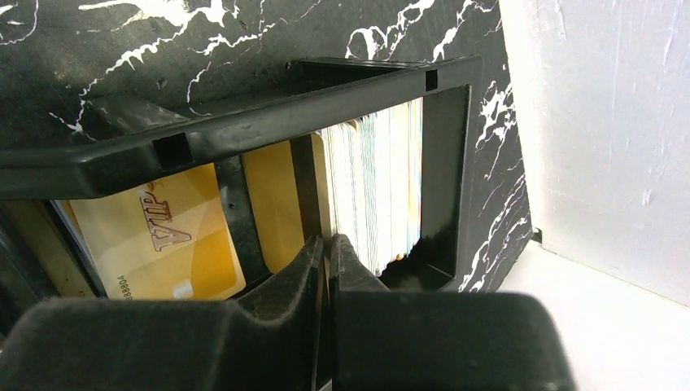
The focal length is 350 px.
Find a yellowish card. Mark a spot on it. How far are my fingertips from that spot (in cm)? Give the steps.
Where the fingertips would meet: at (326, 241), depth: about 14.9 cm
Yellowish card: at (154, 230), depth: about 13.5 cm
Forward = object depth - fingertip depth = 13.5 - 14.9 = -1.4 cm
Right of the fingertips: about -6.6 cm
Down from the fingertips: about -0.6 cm
Distance = sqrt(forward^2 + right^2 + down^2) = sqrt((-1.4)^2 + (-6.6)^2 + (-0.6)^2) = 6.8 cm
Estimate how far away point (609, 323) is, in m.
0.437
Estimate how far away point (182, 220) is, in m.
0.143
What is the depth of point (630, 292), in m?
0.454
